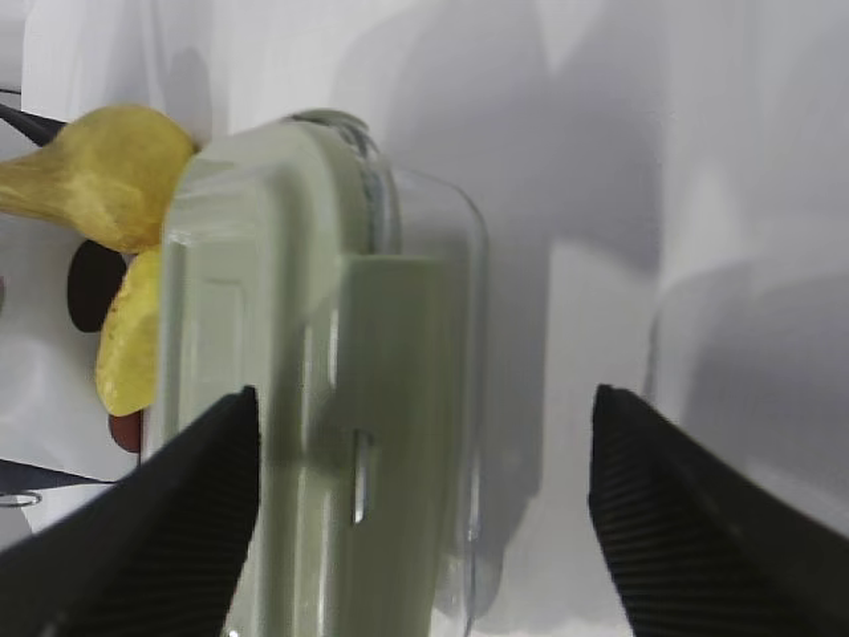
Suppose you drive the end effector forward by 10cm. Would you still come up short of the pear at pixel (104,179)? True or false? true
How far is the pear at pixel (104,179) laterally from where the fingertips are? In centimetres, please. left by 14.7cm
